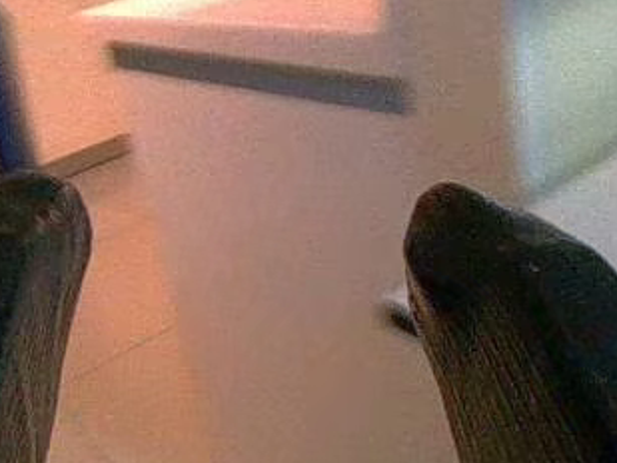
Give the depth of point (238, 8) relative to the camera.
33.5 inches.
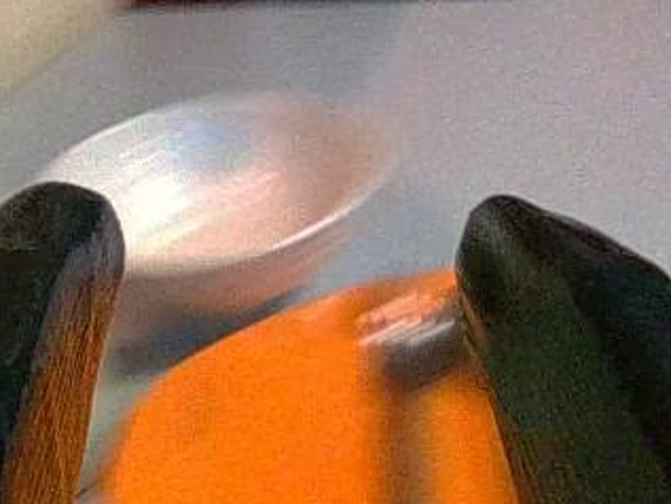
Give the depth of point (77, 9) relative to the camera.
33.8 inches.
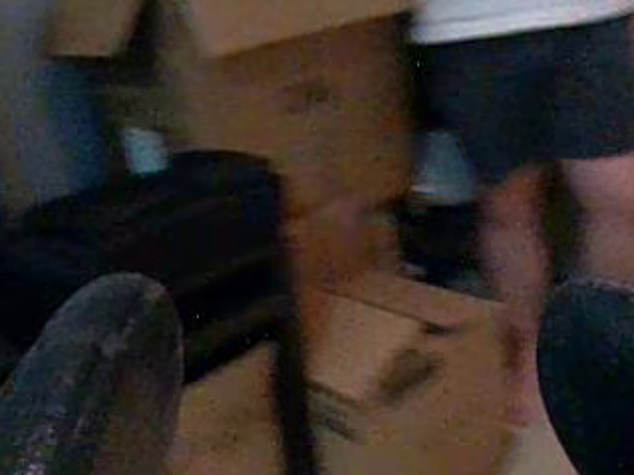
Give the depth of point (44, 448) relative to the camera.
2.5 inches.
